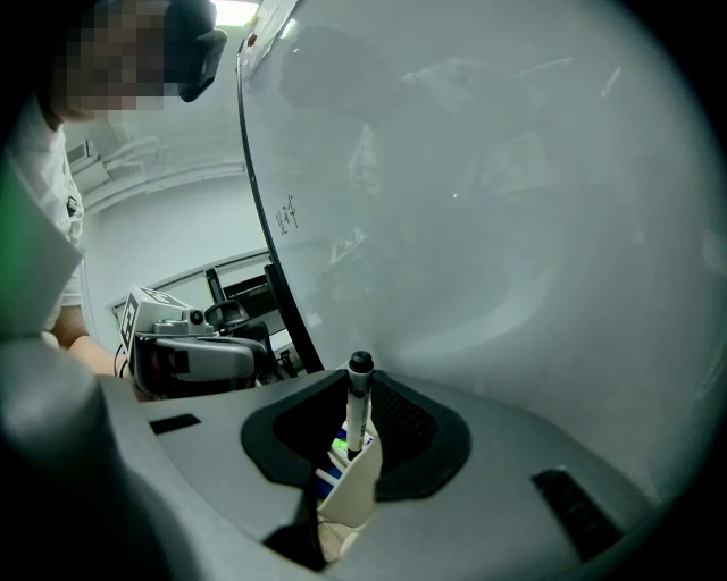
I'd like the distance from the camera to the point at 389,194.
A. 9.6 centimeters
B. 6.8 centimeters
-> B. 6.8 centimeters
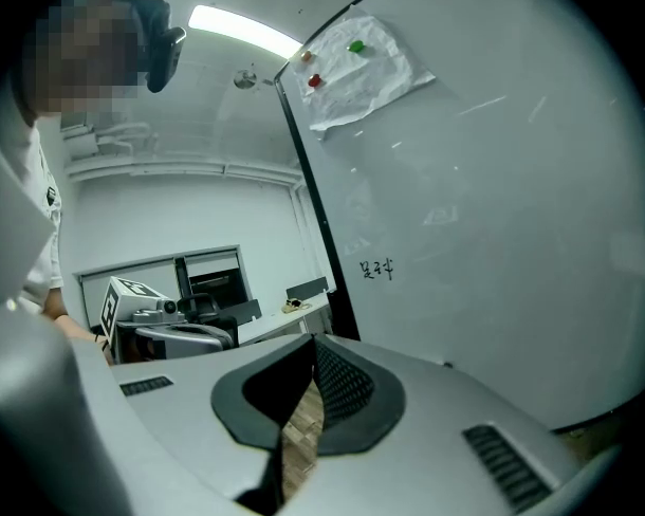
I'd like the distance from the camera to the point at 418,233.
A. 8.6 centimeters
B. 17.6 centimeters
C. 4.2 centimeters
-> B. 17.6 centimeters
